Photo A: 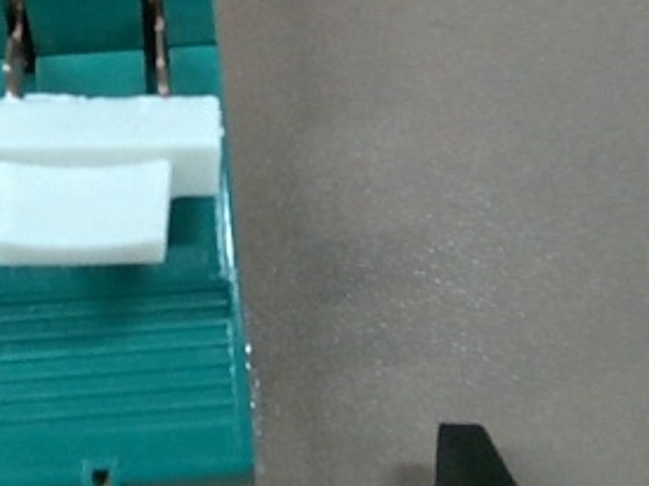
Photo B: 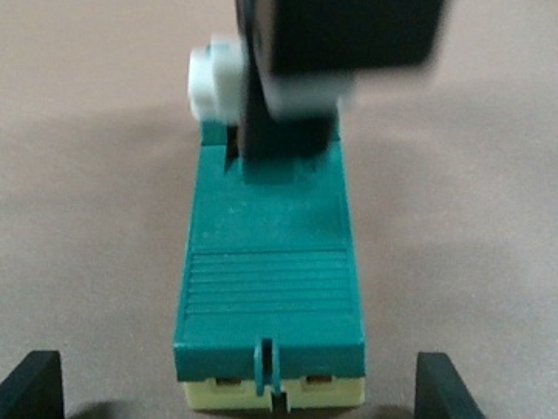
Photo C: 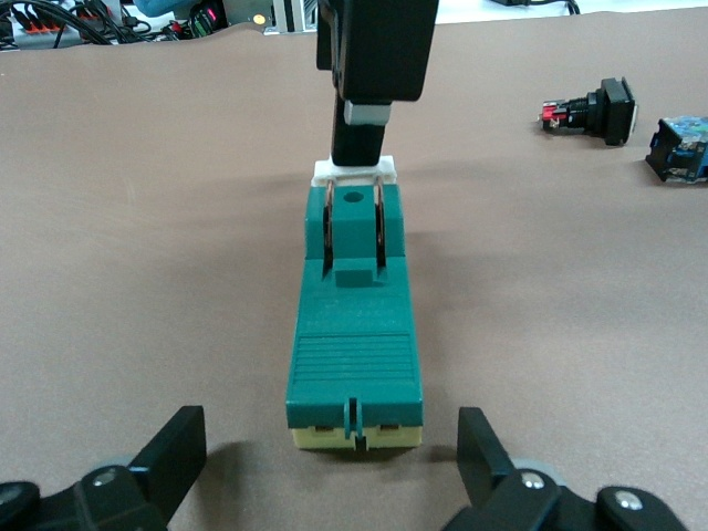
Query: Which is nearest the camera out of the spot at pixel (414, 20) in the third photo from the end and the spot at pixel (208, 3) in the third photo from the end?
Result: The spot at pixel (208, 3) in the third photo from the end.
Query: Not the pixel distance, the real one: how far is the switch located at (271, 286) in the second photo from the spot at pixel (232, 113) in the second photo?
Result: Approximately 5.2 centimetres.
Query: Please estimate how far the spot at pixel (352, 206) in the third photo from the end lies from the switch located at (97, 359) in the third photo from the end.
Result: Approximately 6.2 centimetres.
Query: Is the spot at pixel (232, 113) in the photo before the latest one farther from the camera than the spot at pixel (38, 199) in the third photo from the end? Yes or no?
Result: Yes.
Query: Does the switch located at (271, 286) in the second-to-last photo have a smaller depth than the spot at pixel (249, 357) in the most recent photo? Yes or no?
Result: Yes.
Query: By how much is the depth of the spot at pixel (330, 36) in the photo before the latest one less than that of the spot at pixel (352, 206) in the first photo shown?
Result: 7.0 centimetres.
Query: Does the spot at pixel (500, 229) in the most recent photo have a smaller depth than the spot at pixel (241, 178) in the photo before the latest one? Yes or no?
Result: No.
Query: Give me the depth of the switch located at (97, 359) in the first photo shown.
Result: Approximately 13.4 centimetres.
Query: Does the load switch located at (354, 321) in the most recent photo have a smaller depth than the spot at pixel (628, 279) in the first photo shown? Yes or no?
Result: Yes.
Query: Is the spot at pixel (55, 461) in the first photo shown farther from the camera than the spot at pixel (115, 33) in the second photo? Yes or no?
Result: No.
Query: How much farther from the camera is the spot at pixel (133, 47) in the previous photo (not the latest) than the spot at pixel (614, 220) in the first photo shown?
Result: 10.1 centimetres.
